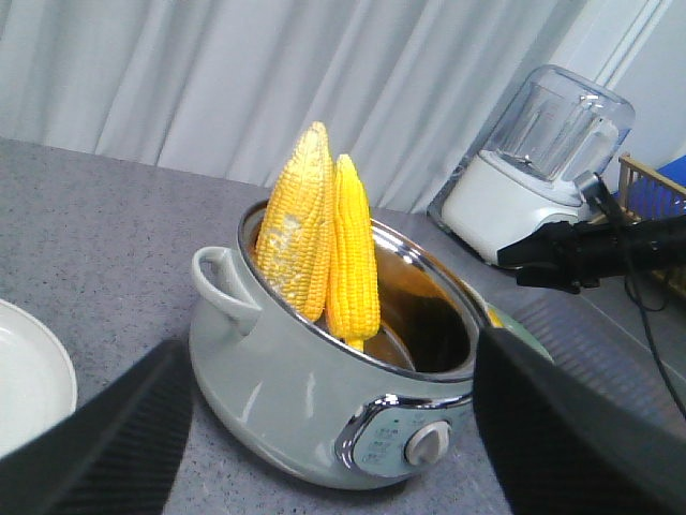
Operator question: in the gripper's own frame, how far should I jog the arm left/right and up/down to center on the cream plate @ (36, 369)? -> 20.1 centimetres to the left, 15.2 centimetres down
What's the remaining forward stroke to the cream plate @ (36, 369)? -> 21.5 centimetres
